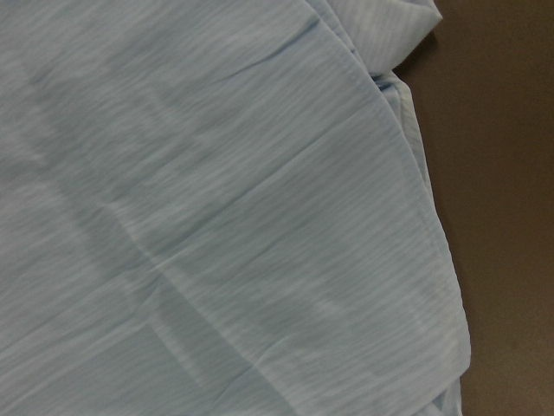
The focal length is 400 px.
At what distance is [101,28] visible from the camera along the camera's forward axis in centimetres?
22.9

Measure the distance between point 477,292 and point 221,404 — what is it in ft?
0.513

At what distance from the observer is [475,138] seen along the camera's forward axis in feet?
0.713

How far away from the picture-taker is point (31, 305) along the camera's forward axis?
235mm

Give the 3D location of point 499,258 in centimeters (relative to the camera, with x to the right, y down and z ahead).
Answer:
(12.0, 2.8, 21.8)

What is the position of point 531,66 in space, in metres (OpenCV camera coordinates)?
(0.136, -0.076, 0.215)

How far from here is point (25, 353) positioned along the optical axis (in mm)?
234

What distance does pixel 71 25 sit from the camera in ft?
0.756

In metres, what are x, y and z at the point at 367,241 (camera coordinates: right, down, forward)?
(0.049, 0.019, 0.222)

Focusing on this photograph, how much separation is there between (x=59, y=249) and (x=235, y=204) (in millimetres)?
107

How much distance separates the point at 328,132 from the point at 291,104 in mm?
26

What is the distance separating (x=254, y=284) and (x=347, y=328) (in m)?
0.058

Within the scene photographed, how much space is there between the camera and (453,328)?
220 mm

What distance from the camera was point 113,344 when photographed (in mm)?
231

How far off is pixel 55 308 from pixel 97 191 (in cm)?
7.3

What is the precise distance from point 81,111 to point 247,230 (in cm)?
11.9

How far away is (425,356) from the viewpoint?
0.221 meters

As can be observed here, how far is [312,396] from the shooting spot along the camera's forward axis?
0.225 meters
